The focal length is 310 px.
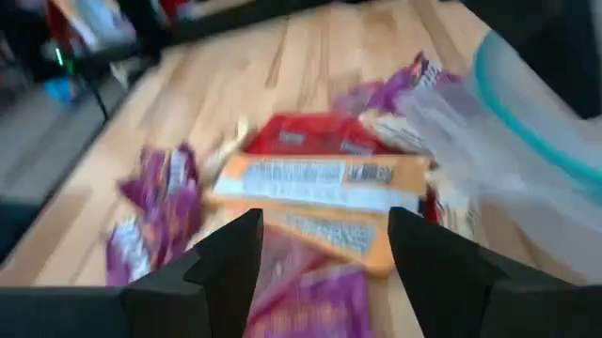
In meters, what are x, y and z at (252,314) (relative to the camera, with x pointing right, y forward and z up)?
(-0.025, 0.163, -0.078)

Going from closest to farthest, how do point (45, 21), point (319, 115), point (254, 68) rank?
point (319, 115), point (254, 68), point (45, 21)

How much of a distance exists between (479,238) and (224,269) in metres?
0.147

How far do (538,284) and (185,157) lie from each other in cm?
23.7

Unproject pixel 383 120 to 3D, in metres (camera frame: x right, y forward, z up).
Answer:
(0.057, 0.207, 0.033)

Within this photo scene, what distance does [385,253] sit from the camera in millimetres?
166

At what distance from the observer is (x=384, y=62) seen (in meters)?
0.303

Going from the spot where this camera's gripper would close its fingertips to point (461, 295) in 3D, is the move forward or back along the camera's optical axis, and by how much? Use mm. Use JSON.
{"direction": "back", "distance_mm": 42}

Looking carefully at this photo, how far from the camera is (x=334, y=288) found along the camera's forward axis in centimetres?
16.0

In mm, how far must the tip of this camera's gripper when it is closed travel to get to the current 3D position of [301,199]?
94

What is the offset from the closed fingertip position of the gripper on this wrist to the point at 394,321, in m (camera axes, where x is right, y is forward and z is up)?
(0.037, 0.040, -0.057)

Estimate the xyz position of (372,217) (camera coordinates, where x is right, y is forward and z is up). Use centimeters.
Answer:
(4.3, 18.0, -2.8)

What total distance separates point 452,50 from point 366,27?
116 mm

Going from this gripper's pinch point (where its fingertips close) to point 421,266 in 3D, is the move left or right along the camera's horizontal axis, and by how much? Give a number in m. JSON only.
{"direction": "right", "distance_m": 0.023}

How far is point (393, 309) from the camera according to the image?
0.504 ft

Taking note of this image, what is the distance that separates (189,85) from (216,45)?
0.106 metres

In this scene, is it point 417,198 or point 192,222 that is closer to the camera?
point 417,198

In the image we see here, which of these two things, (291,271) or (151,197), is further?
(151,197)

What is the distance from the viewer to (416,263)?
0.086 meters

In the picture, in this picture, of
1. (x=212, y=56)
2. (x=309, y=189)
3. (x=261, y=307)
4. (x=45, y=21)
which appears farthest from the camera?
(x=45, y=21)

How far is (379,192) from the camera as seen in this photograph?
0.185 metres

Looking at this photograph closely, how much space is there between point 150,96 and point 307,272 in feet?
1.151

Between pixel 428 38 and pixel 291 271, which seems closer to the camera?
pixel 291 271

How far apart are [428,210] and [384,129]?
2.53 inches

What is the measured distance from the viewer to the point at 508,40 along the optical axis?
0.112m

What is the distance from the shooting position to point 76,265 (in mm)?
237

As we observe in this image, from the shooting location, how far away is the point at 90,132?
1.265 ft
